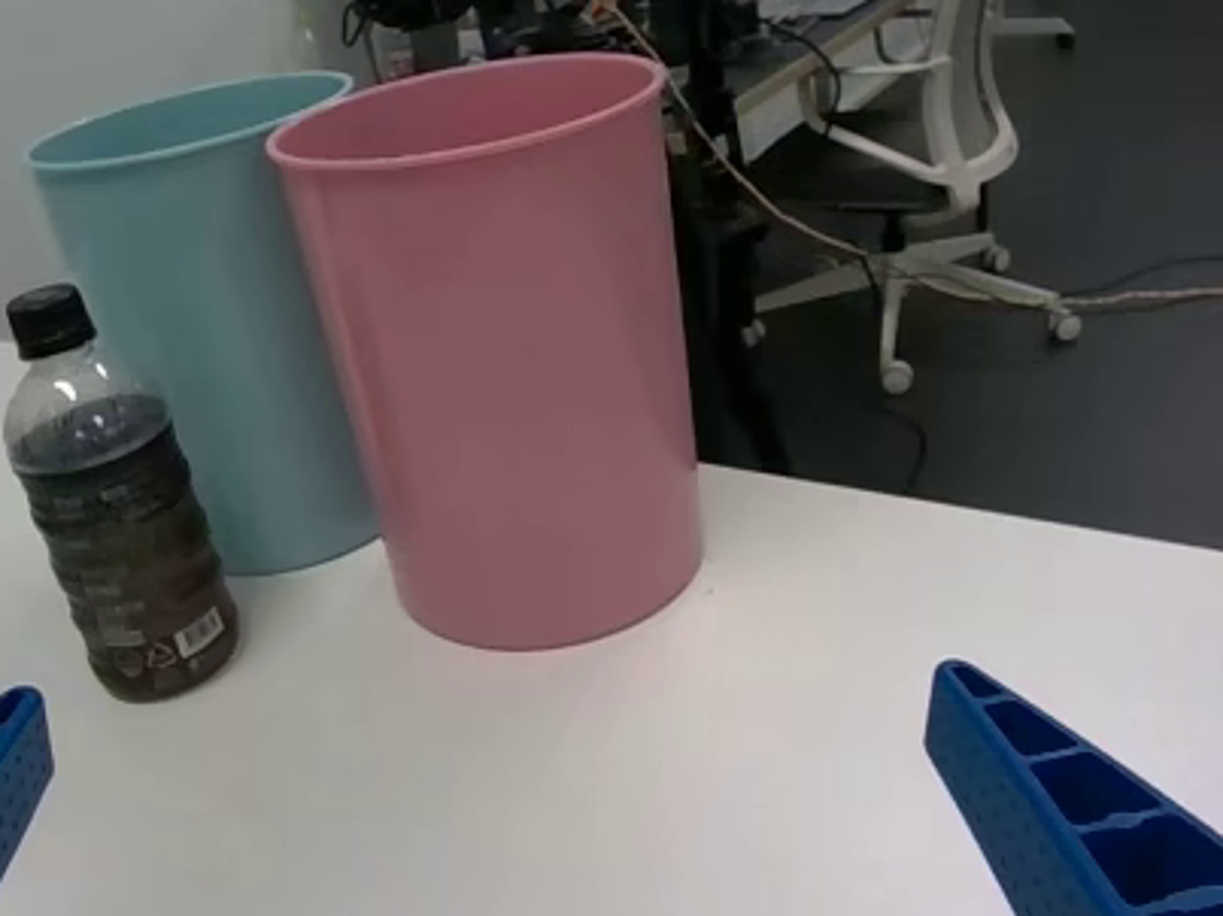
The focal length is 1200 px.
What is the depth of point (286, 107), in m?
0.650
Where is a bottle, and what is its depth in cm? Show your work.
Location: (116, 501)
Edge pixels: (33, 293), (186, 692)
Apparent size = √((186 − 33)² + (692 − 293)²) = 427 px
Real size ≈ 18.6 cm
Depth = focal length × real size / apparent size = 1200 × 18.6 / 427 = 52.3 cm
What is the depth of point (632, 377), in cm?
47.3
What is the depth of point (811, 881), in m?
0.380
